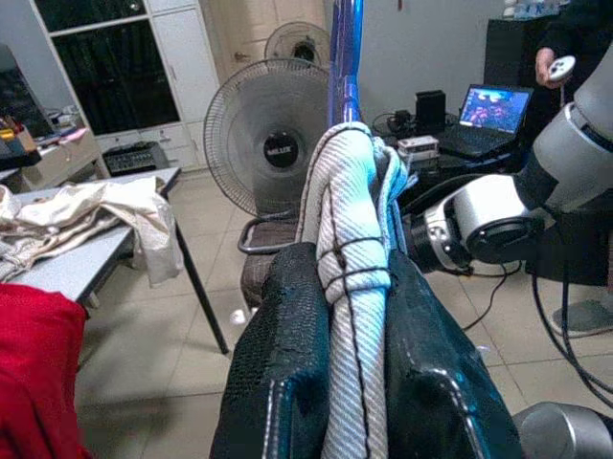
Can you tell how far point (261, 231) is from the camera in mm? Tell me briefly. Maybe 1263 mm.
Can you tell how far point (451, 320) is from the camera in mm? Tell me briefly. Maybe 65 mm.
Can you tell how far point (551, 430) is from the camera in mm? Tell me briefly. Maybe 369 mm.
Can you tell how far point (539, 244) is from the camera in mm? Tell me briefly. Maybe 330 mm.
